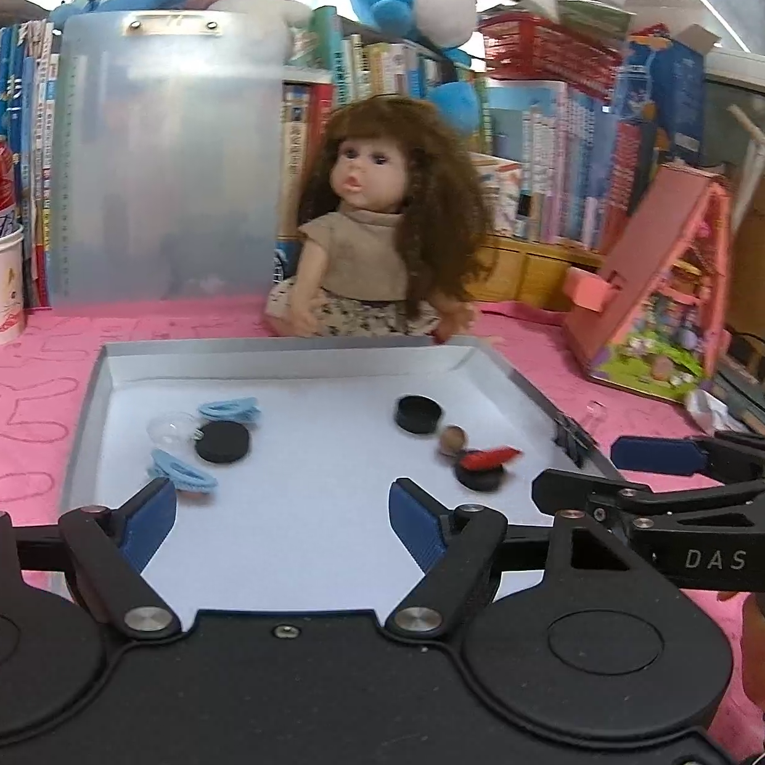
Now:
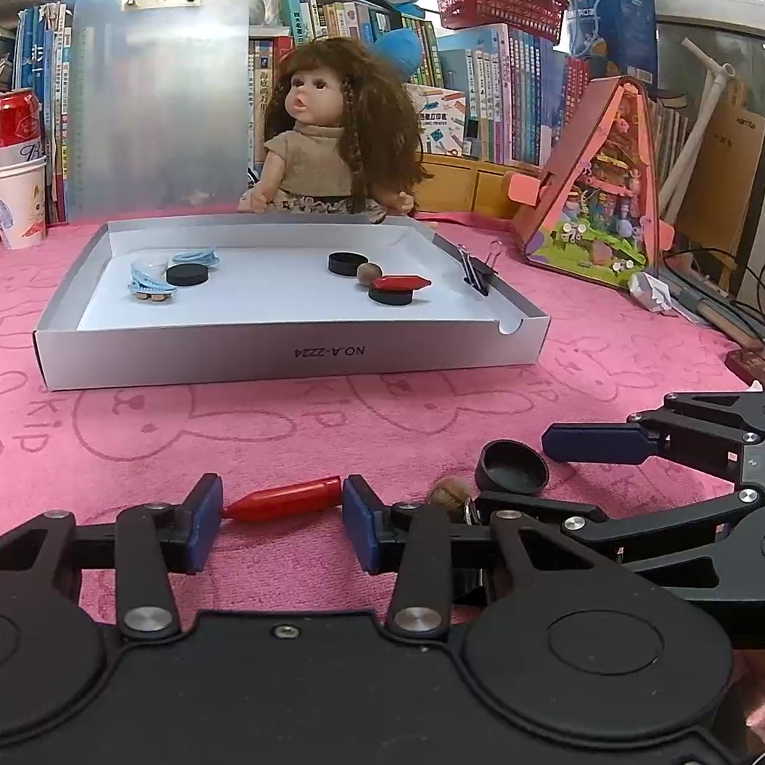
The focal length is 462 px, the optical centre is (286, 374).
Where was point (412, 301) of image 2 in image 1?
[500, 479]
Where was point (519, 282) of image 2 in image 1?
[589, 416]
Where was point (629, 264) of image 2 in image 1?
[687, 377]
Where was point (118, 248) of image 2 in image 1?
[120, 377]
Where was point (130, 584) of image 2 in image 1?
on the gripper
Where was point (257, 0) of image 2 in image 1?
[288, 32]
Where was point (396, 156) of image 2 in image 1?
[463, 254]
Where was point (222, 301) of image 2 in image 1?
[278, 499]
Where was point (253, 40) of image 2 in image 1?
[286, 85]
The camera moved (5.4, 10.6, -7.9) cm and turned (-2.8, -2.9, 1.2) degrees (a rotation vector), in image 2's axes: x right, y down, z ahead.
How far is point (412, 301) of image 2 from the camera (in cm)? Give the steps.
Same point in image 1: (500, 479)
Lens distortion: too large to triangulate
Estimated depth ≈ 33.5 cm
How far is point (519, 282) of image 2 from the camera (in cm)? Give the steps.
Same point in image 1: (589, 416)
Lens distortion: too large to triangulate
Estimated depth ≈ 40.8 cm
